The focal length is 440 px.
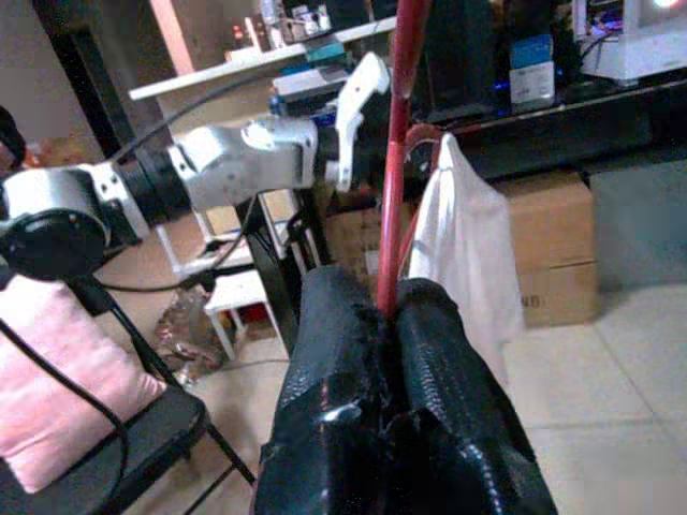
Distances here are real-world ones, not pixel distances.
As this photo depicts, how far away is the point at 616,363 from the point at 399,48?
1.310m

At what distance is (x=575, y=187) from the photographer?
47.12 inches

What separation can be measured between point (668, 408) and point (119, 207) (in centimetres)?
120.4

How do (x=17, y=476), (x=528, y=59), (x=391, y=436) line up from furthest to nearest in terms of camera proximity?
(x=528, y=59) > (x=17, y=476) > (x=391, y=436)

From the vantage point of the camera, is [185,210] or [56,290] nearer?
[185,210]

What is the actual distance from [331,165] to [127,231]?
0.181m

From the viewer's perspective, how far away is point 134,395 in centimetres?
90.7

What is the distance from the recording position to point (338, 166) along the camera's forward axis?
15.29 inches

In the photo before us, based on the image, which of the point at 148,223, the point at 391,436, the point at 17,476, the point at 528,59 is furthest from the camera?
the point at 528,59

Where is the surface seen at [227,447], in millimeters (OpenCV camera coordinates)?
(-266, 465, 1008)

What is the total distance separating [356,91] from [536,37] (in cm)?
102.5

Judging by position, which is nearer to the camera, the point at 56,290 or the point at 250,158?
the point at 250,158

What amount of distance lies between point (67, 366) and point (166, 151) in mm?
709

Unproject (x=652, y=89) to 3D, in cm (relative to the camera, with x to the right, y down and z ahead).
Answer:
(73.5, -37.9, 100.1)

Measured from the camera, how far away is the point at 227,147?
36.1cm

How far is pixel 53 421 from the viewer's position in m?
0.834

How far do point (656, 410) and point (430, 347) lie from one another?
1223 mm

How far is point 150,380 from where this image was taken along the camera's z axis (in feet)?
3.084

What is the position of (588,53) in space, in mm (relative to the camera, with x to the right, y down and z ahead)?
(674, -536, 1153)

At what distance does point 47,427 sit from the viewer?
83.0 centimetres

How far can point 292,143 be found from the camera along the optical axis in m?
0.381

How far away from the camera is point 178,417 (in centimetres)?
88.5
